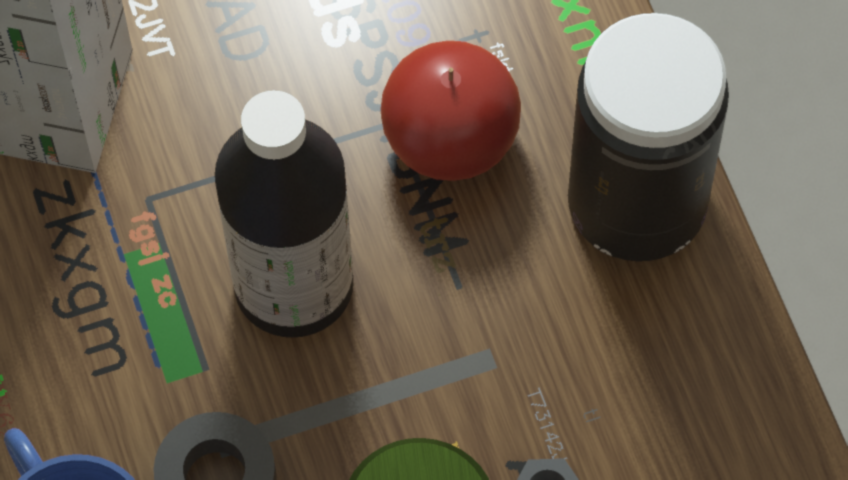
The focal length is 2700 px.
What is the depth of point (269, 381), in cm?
142.0
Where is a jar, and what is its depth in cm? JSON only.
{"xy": [646, 136], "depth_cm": 131.9}
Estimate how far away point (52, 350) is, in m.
1.428
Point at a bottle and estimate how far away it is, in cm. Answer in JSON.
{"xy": [285, 218], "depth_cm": 130.8}
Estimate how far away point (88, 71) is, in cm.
141.1
